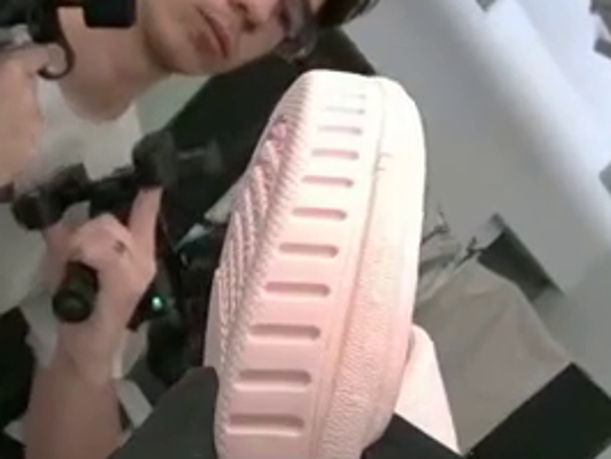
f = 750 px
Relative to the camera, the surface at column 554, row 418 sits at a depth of 3.70 m.
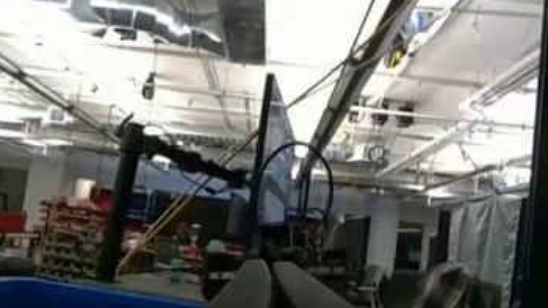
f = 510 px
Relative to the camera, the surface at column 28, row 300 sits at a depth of 0.64 m.
